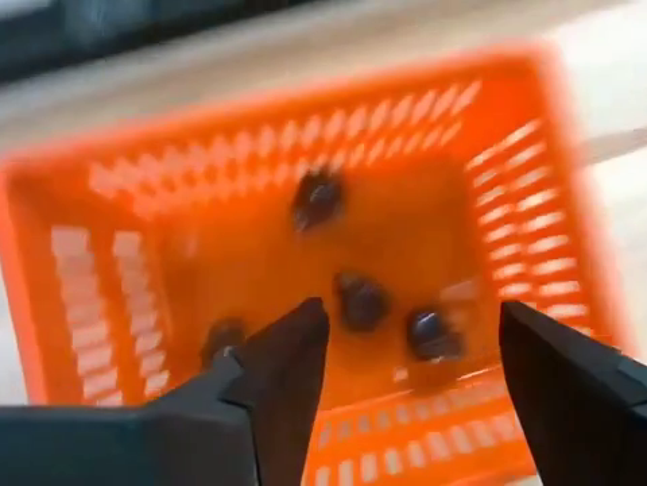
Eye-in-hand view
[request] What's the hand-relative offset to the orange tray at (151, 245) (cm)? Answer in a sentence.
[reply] Using the gripper's own axes, the move from the fingertips to the orange tray is 9.1 cm to the left, 0.3 cm up and 5.0 cm forward.
